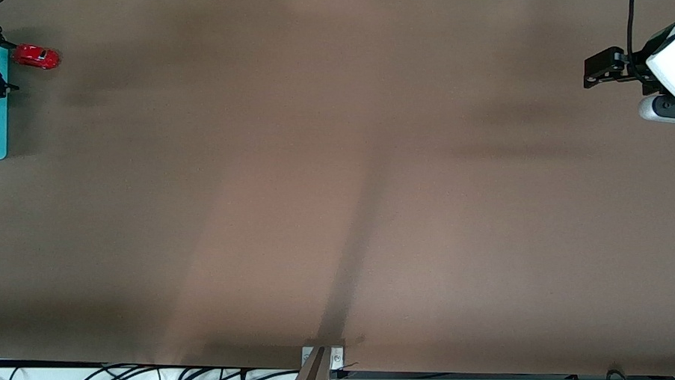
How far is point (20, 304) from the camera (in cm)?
99.3
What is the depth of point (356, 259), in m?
1.022
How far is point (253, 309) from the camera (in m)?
0.991
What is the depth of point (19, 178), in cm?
108.1
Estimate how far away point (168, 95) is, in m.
1.141
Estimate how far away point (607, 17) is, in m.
1.204
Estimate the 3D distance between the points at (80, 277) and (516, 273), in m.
0.905
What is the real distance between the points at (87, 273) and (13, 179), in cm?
28.2
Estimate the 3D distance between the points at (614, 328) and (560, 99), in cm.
49.7
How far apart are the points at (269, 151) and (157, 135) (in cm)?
25.8
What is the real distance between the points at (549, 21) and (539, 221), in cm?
50.2
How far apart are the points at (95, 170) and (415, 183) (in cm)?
71.1
